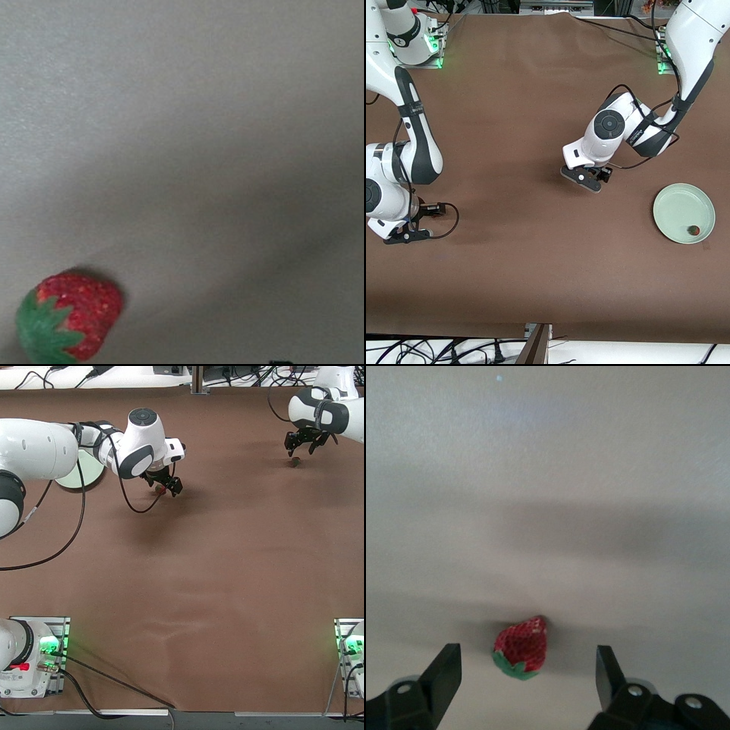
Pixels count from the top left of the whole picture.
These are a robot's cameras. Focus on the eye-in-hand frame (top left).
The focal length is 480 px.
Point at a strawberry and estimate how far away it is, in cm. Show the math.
Pixel: (71, 317)
Edge pixels: (29, 295), (104, 339)
Apparent size = √((104 − 29)² + (339 − 295)²) = 87 px
Physical size ≈ 3.2 cm
Depth = focal length × physical size ÷ apparent size = 480 × 3.2 ÷ 87 = 17.7 cm
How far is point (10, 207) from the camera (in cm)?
18.0
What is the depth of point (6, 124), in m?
0.177
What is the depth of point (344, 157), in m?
0.187
